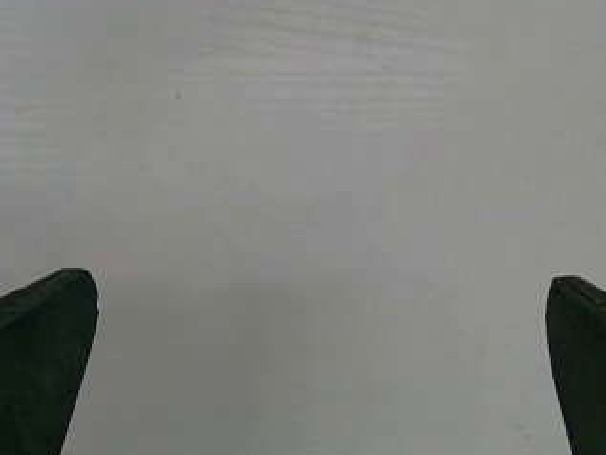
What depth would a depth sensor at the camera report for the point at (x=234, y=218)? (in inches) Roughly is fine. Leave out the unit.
11
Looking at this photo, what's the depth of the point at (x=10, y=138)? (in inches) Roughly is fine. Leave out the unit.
9
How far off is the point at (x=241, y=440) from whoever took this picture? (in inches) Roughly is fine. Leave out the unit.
12
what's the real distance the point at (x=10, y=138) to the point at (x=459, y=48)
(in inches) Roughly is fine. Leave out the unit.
7
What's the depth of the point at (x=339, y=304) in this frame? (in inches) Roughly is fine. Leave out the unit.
12
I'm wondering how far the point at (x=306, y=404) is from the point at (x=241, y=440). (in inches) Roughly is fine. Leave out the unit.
1
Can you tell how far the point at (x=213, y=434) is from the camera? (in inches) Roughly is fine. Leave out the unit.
12
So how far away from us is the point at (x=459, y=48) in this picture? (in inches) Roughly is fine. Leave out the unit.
12
